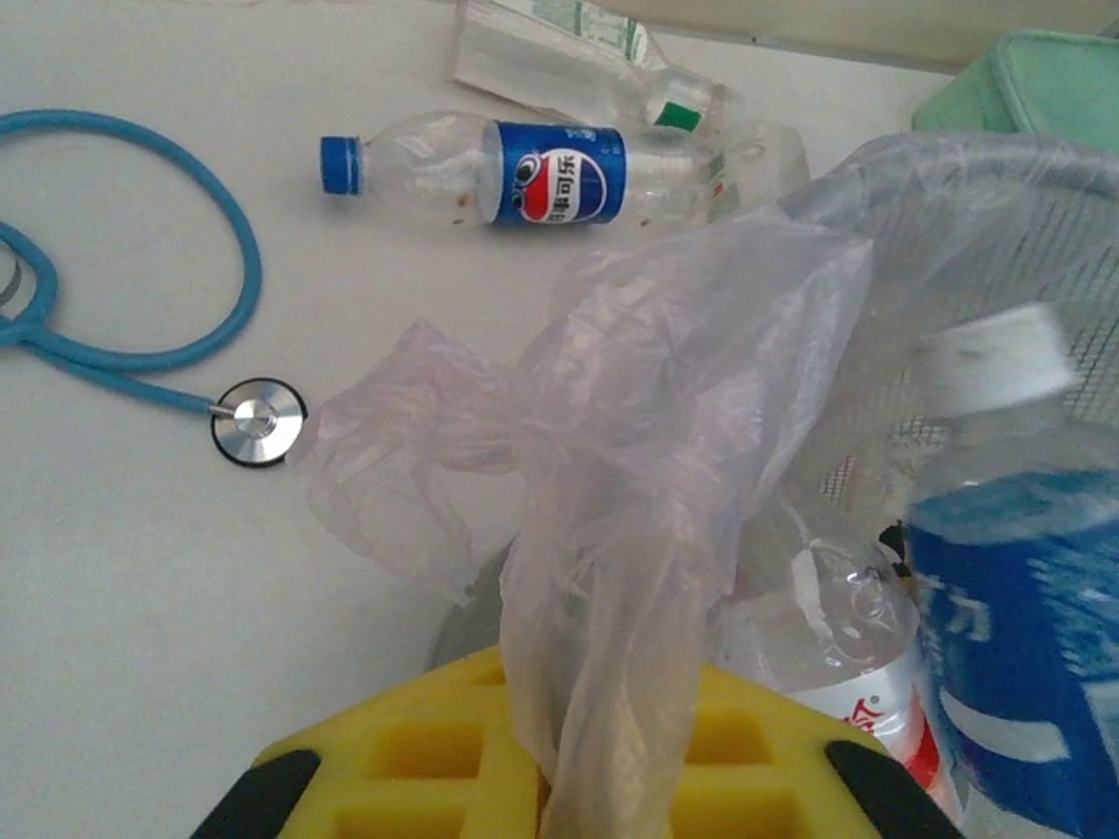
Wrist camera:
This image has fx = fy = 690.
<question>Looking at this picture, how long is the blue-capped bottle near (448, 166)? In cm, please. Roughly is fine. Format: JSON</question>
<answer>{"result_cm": 23}</answer>
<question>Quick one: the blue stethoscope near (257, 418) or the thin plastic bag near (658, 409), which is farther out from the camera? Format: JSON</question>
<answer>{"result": "blue stethoscope"}</answer>
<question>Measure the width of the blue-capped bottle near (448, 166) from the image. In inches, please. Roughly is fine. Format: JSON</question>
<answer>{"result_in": 2}</answer>
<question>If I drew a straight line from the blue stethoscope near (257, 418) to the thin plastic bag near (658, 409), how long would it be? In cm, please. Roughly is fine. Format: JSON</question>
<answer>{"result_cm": 30}</answer>
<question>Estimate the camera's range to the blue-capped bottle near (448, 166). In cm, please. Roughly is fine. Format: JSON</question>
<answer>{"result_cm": 37}</answer>
